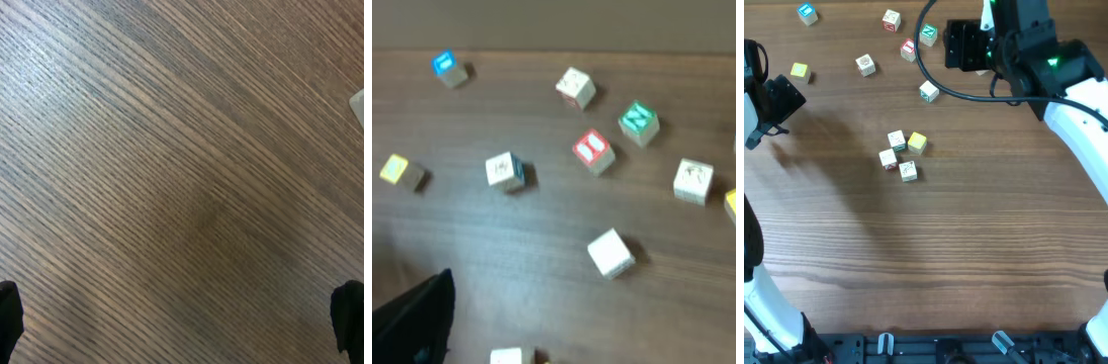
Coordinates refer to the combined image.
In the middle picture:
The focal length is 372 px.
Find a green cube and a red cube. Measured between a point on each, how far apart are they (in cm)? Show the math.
Green cube: at (639, 122), depth: about 37.9 cm
Red cube: at (594, 150), depth: about 38.0 cm
Gap in the image plane: about 5.4 cm
Depth gap = 38.0 - 37.9 = 0.1 cm
Distance = sqrt(gap in the image plane^2 + depth gap^2) = sqrt(5.4^2 + 0.1^2) = 5.4 cm
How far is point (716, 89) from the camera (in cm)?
40.7
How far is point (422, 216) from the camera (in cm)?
43.2
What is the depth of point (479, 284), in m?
0.382
